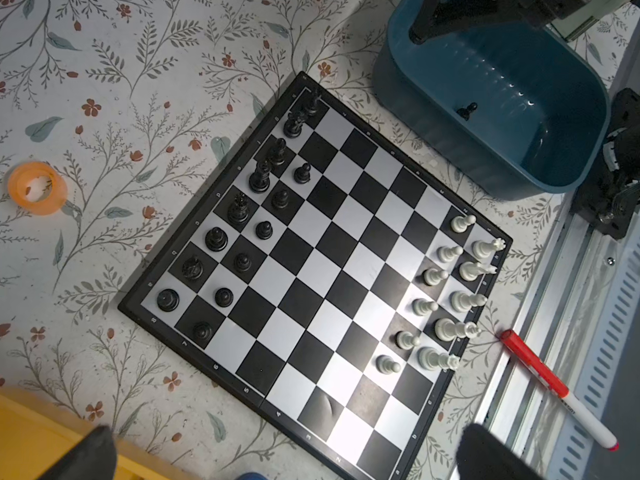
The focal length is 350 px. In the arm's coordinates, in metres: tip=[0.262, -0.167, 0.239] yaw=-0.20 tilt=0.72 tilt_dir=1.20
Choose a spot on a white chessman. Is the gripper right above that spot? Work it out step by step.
White chessman: pixel (464, 301)
Spot straight below the gripper: (245, 370)
Error right in the image ≈ 0.209 m
Error up in the image ≈ 0.056 m
Image right, in the arm's axes = (cos(yaw), sin(yaw)) = (cos(-0.20), sin(-0.20)) = (0.980, -0.199)
Image up, in the arm's axes = (-sin(yaw), cos(yaw)) = (0.199, 0.980)
Move = error right × image right + error up × image up = 0.209 × (0.980, -0.199) + 0.056 × (0.199, 0.980) = (0.216, 0.013) m
New position = tip + move = (0.262, -0.167) + (0.216, 0.013) = (0.478, -0.154) m
Length of the move = √(0.216² + 0.013²) = 0.216 m
Lined up (within 0.02 m)? 0.216 ≥ 0.02, so no
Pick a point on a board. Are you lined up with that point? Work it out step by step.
Board: pixel (329, 286)
Spot straight below the gripper: (245, 370)
Error right in the image ≈ 0.077 m
Error up in the image ≈ 0.069 m
Image right, in the arm's axes = (cos(yaw), sin(yaw)) = (cos(-0.20), sin(-0.20)) = (0.980, -0.199)
Image up, in the arm's axes = (-sin(yaw), cos(yaw)) = (0.199, 0.980)
Move = error right × image right + error up × image up = 0.077 × (0.980, -0.199) + 0.069 × (0.199, 0.980) = (0.089, 0.052) m
New position = tip + move = (0.262, -0.167) + (0.089, 0.052) = (0.351, -0.115) m
Length of the move = √(0.089² + 0.052²) = 0.103 m
Lined up (within 0.02 m)? 0.103 ≥ 0.02, so no
